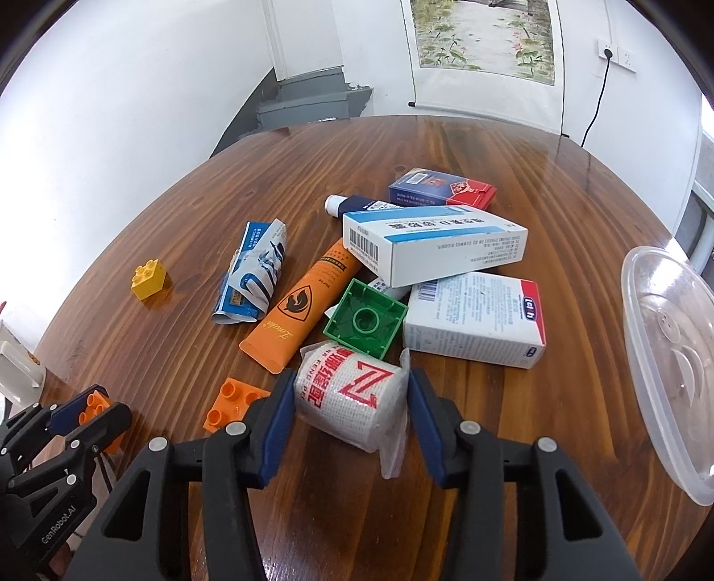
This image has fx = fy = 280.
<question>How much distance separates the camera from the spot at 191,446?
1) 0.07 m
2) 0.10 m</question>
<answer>1)</answer>
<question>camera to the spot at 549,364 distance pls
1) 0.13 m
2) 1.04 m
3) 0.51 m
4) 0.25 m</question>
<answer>1)</answer>
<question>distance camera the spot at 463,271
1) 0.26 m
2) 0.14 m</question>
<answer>2)</answer>
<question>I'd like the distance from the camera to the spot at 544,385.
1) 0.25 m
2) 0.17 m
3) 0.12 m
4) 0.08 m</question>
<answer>3)</answer>
